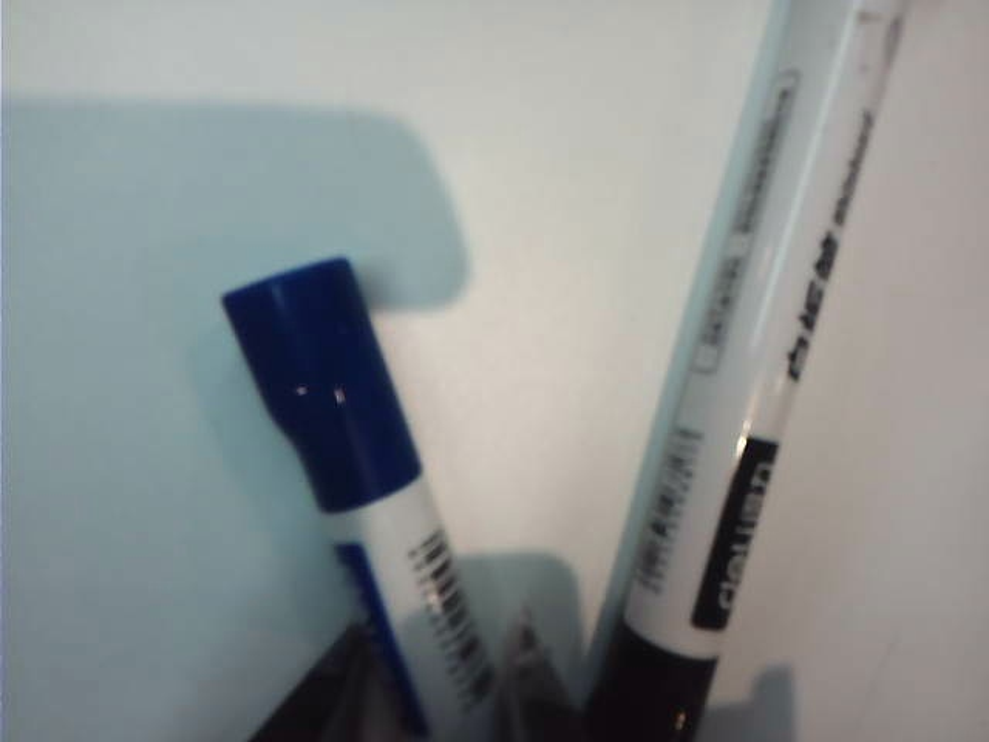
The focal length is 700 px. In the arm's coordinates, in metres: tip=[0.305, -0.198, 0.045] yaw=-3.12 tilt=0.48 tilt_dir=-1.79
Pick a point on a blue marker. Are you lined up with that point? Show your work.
Blue marker: at (300, 323)
Spot straight below the gripper: (439, 653)
Error right in the image ≈ -0.018 m
Error up in the image ≈ 0.043 m
Image right, in the arm's axes = (cos(yaw), sin(yaw)) = (cos(-3.12), sin(-3.12)) = (-1.000, -0.022)
Image up, in the arm's axes = (-sin(yaw), cos(yaw)) = (0.022, -1.000)
Move = error right * image right + error up * image up = -0.018 * (-1.000, -0.022) + 0.043 * (0.022, -1.000) = (0.019, -0.043) m
Goal = tip + move = (0.305, -0.198) + (0.019, -0.043) = (0.324, -0.241) m
Distance to move = sqrt(0.019^2 + (-0.043)^2) = 0.047 m
Lined up (within 0.02 m)? 0.047 >= 0.02, so no
